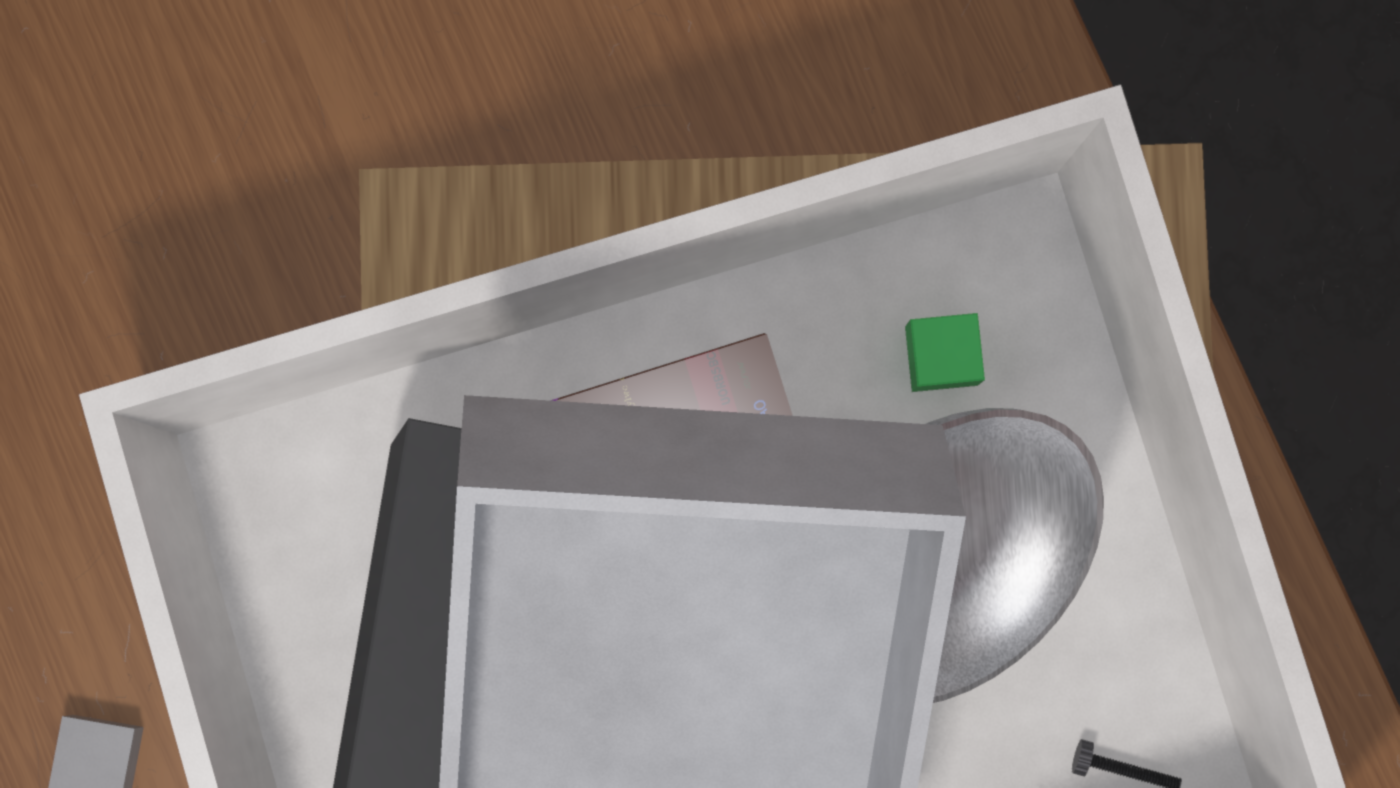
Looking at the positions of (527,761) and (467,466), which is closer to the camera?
(467,466)

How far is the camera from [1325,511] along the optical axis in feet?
6.146

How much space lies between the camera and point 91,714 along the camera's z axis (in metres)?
1.027

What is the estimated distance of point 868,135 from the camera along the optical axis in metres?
1.049

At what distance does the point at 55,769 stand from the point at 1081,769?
0.413 m

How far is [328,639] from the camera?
1.027 meters

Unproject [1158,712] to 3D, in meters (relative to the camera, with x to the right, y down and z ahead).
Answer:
(0.187, 0.130, 1.026)

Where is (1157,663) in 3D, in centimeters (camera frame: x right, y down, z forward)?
(18.7, 11.0, 102.7)

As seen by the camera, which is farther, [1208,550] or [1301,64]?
[1301,64]

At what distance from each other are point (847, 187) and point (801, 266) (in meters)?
0.118

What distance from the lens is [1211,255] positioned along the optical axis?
189.0 centimetres

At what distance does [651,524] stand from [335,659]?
0.738 ft

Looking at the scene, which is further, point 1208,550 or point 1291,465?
point 1291,465

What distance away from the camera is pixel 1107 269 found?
100.3 centimetres

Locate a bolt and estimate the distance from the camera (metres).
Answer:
[1118,767], 1.015 metres

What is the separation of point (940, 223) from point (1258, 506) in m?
0.176

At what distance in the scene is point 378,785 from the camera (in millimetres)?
922

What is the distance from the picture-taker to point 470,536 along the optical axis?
0.791 m
